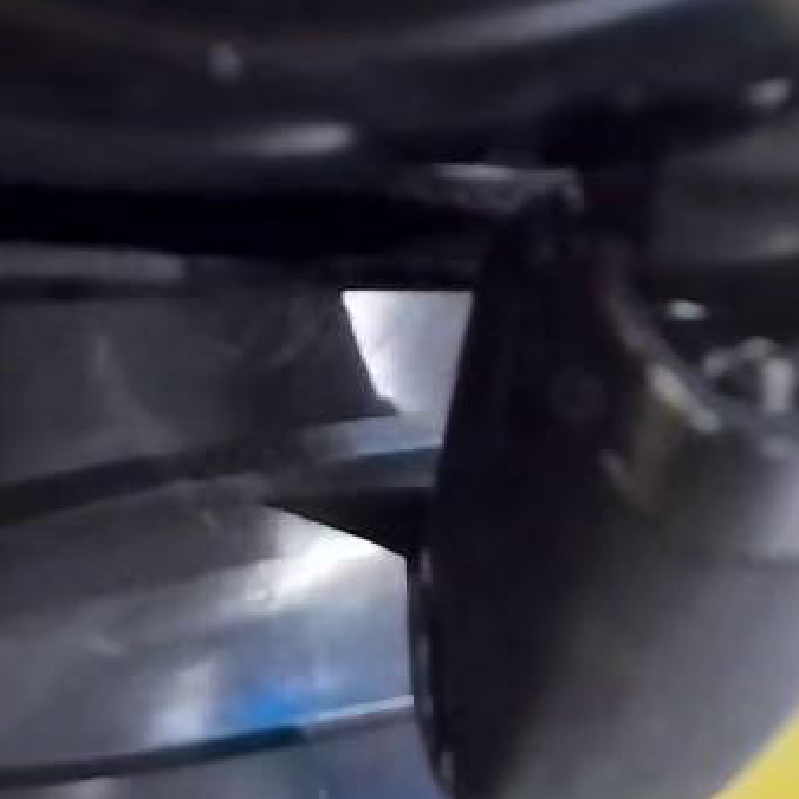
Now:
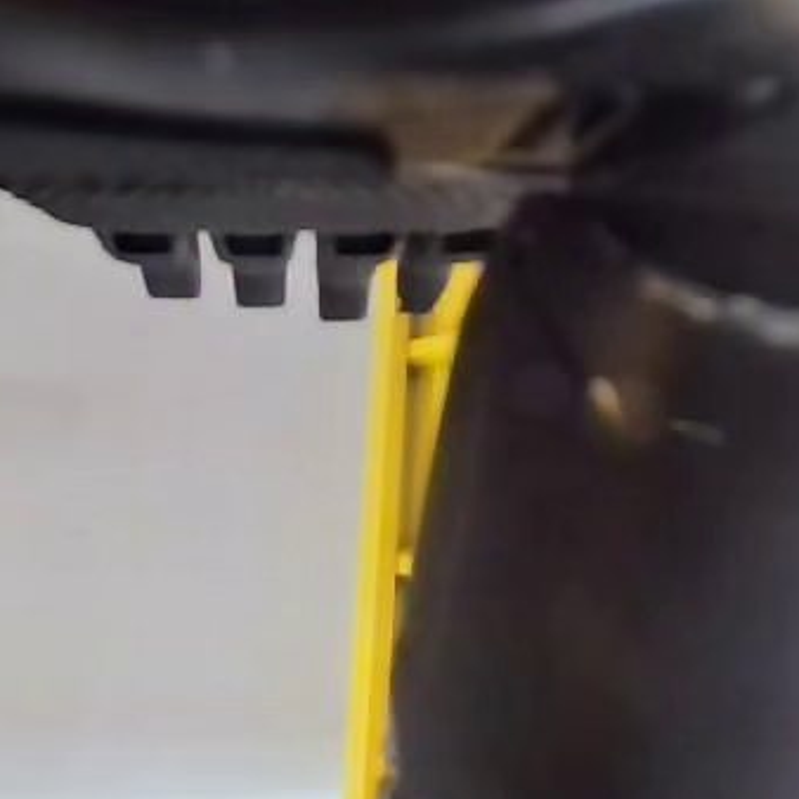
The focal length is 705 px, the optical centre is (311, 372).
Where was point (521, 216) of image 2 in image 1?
on the gripper
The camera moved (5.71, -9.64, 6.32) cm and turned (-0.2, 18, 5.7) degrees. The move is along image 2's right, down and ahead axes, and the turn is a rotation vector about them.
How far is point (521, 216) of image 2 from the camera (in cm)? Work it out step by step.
In image 1: it moves with the camera, so can't triangulate
Depth ≈ 6.2 cm
